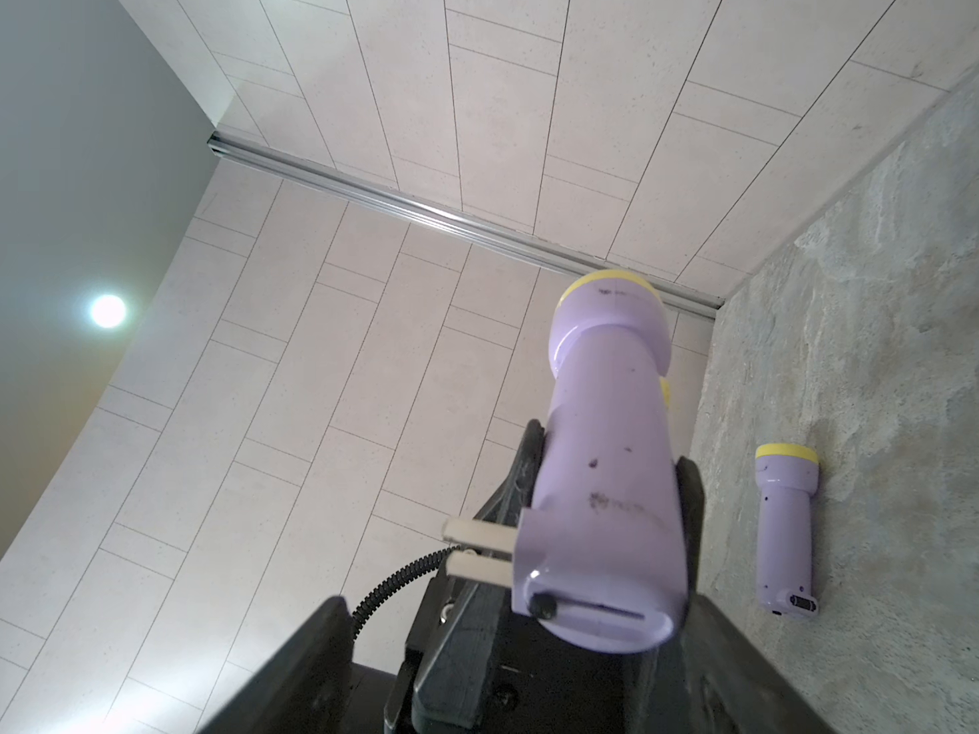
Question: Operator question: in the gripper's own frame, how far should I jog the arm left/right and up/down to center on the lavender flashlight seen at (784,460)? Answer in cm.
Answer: right by 23, then down by 15

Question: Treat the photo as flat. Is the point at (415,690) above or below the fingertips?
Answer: below

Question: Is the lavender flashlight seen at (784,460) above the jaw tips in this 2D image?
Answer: yes

